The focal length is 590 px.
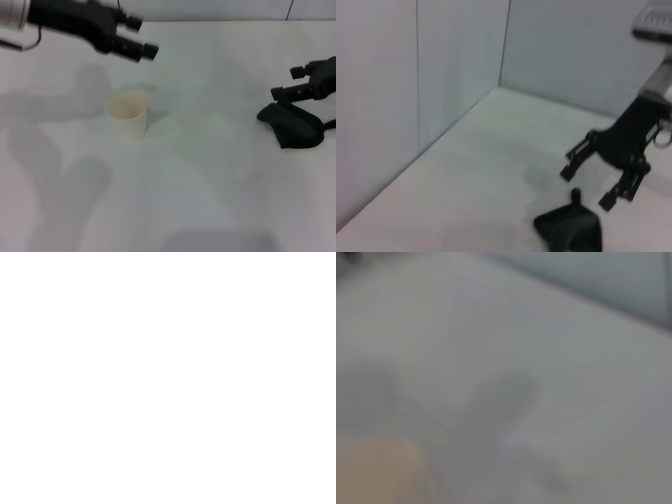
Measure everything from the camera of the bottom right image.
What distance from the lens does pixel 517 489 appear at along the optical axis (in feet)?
1.496

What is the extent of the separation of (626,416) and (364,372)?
1.001ft

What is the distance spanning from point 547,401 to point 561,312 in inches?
6.09

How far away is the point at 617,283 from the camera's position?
608mm

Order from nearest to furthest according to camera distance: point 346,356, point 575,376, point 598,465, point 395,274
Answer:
1. point 598,465
2. point 575,376
3. point 346,356
4. point 395,274

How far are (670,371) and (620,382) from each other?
0.046 metres

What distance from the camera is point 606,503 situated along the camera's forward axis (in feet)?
1.379

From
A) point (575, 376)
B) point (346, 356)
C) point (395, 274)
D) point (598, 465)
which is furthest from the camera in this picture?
point (395, 274)

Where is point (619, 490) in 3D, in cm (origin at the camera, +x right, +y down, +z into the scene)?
(8.5, 8.3, 42.7)

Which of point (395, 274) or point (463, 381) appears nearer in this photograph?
point (463, 381)

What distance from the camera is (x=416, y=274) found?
0.839m

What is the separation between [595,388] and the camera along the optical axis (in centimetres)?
53.5

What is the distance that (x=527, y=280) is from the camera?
0.739 meters

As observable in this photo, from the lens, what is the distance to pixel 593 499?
0.427 m

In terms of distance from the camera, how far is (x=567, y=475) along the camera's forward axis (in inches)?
17.92

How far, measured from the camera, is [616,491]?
0.426 m

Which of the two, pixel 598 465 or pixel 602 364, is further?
pixel 602 364

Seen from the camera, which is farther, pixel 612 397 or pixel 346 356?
pixel 346 356

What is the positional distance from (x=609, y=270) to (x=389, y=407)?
0.854ft

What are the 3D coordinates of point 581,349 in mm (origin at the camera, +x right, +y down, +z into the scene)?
(78, -29, 592)

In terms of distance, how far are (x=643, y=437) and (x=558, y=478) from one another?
7.6cm

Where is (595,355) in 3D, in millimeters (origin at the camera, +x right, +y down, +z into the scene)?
(89, -22, 577)

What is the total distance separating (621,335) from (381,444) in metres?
0.291
